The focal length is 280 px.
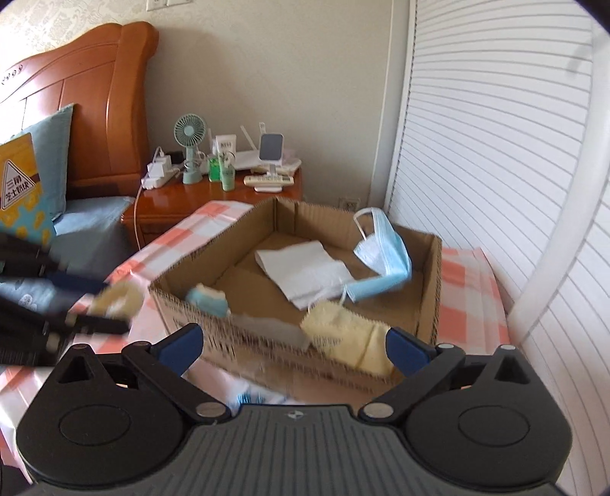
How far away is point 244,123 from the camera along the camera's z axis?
0.899m

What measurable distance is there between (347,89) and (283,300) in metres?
0.825

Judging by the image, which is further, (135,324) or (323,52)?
(323,52)

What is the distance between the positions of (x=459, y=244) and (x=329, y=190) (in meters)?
0.611

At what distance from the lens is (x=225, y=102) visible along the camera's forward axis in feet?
2.791

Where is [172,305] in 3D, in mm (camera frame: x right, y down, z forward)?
(-107, 38, 231)

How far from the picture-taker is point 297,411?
5.6 centimetres

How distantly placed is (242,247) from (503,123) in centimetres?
49.1

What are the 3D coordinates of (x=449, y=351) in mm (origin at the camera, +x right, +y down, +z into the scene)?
(51, 30, 81)

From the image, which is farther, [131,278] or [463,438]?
[131,278]

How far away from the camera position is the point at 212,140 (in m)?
0.908

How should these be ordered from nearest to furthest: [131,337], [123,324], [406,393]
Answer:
1. [406,393]
2. [123,324]
3. [131,337]

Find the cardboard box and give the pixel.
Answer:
[267, 336]

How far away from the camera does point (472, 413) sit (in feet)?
0.151

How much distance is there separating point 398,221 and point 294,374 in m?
0.814

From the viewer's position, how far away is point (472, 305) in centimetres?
33.5

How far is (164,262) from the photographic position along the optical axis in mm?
396

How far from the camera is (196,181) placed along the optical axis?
0.807 m
